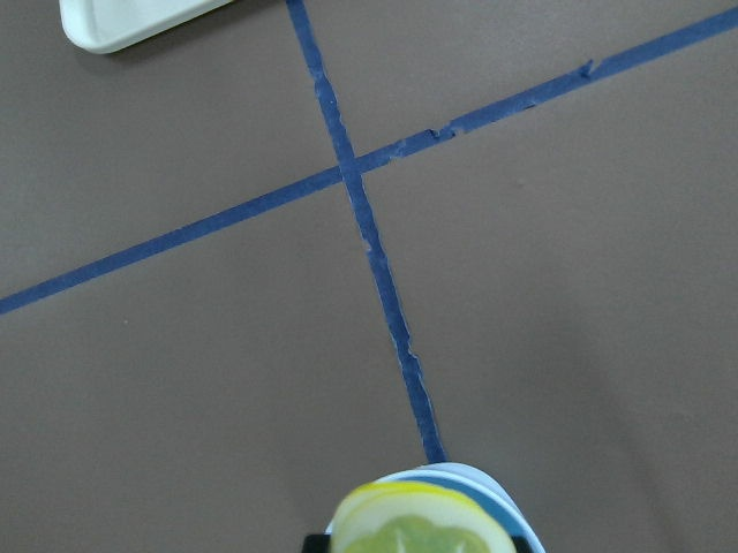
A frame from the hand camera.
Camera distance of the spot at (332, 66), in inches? 12
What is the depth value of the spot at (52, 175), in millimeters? 344
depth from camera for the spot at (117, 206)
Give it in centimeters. 33
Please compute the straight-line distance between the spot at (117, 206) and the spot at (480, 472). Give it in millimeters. 258
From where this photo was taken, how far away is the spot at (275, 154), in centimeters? 31
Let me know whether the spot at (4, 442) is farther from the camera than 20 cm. Yes.
